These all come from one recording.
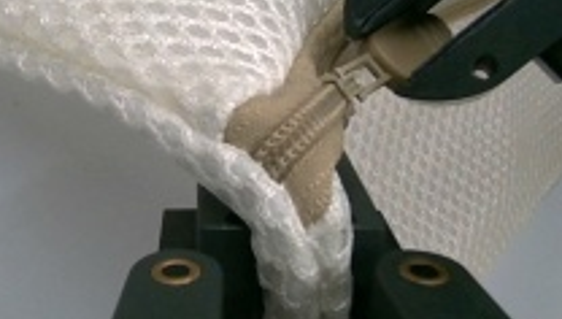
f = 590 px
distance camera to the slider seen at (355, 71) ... 8.5 cm
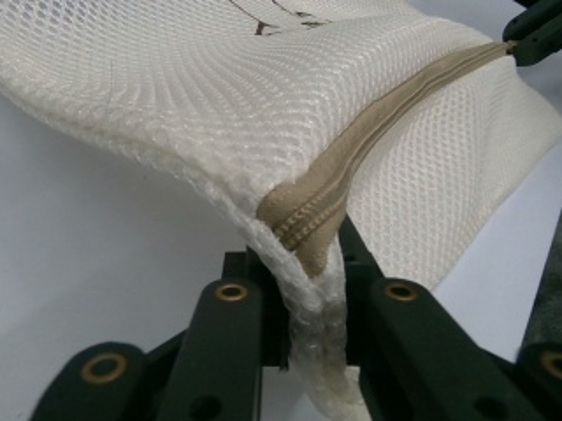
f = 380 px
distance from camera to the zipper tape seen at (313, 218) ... 7.8 cm
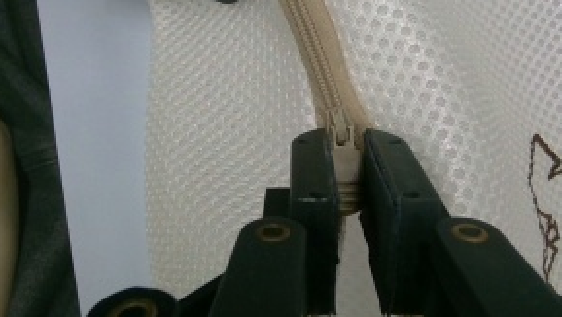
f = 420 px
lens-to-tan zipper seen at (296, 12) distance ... 10.0 cm
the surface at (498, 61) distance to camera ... 15.5 cm
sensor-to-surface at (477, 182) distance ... 9.9 cm
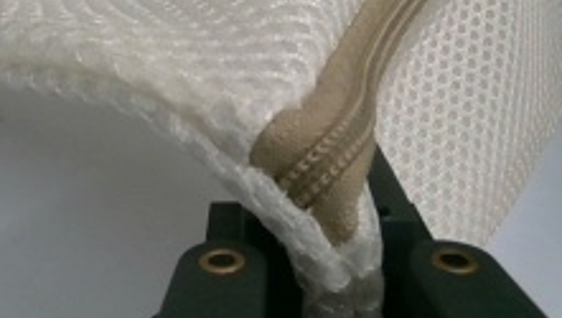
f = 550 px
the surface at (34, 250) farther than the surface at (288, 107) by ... 3.7 cm
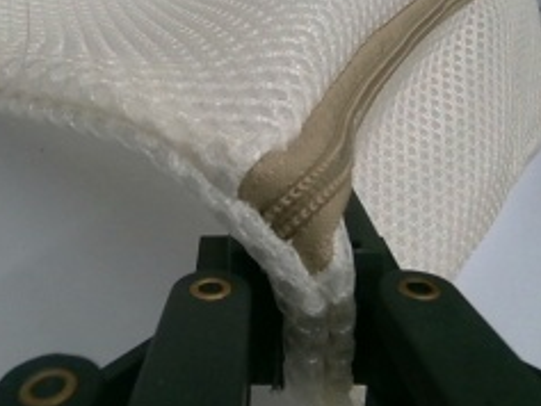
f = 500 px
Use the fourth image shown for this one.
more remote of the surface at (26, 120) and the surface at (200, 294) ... the surface at (26, 120)
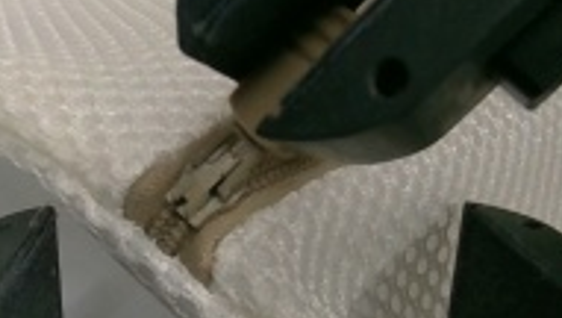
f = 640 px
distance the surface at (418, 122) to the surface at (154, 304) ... 8.3 cm
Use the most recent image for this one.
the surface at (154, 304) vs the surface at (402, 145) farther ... the surface at (154, 304)
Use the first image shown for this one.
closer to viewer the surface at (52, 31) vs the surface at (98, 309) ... the surface at (52, 31)
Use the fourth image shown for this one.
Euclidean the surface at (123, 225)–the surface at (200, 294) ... 6.3 cm
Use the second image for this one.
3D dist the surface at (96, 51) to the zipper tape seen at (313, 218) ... 11.5 cm
